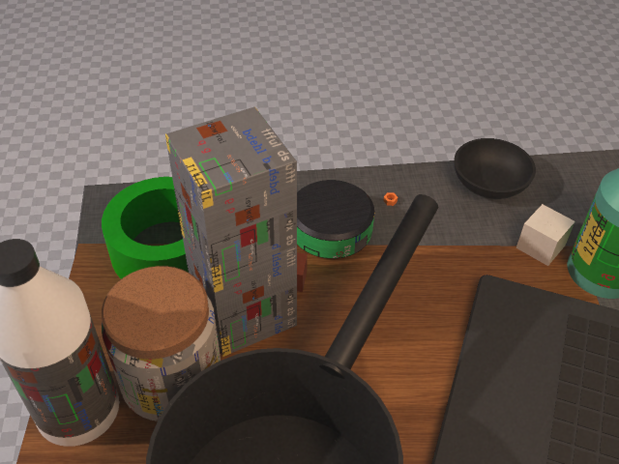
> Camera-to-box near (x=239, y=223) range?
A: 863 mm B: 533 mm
B
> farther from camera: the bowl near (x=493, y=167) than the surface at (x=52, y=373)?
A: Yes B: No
A
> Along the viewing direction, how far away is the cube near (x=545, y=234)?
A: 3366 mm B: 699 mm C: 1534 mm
B
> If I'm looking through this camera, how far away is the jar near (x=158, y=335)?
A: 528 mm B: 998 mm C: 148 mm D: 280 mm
A
